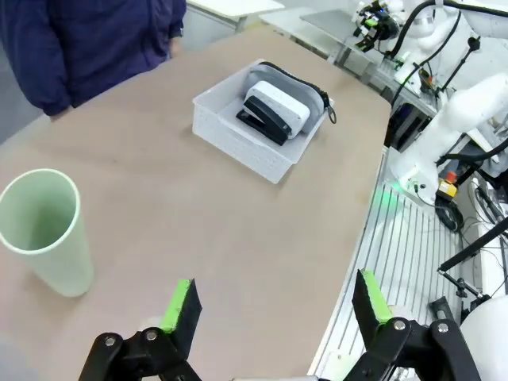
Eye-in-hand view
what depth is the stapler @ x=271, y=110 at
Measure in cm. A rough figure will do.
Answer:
58cm
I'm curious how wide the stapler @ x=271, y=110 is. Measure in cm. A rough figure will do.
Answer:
14cm
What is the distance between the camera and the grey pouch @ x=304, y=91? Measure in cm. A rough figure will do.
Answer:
60cm
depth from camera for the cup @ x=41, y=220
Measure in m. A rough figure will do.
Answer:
0.26m
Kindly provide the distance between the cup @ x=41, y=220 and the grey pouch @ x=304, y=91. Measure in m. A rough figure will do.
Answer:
0.55m
